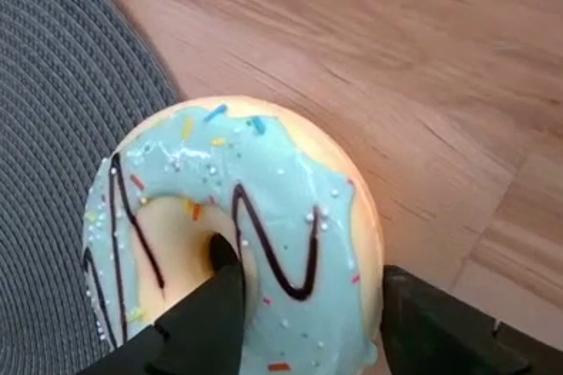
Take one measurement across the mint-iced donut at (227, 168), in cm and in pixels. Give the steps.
True size ≈ 8.0 cm
Edges: (103, 159), (376, 352)
Apparent size = √((376 − 103)² + (352 − 159)²) = 334 px
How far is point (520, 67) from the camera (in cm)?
9.2
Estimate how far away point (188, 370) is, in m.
0.06
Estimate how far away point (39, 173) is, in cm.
18.9
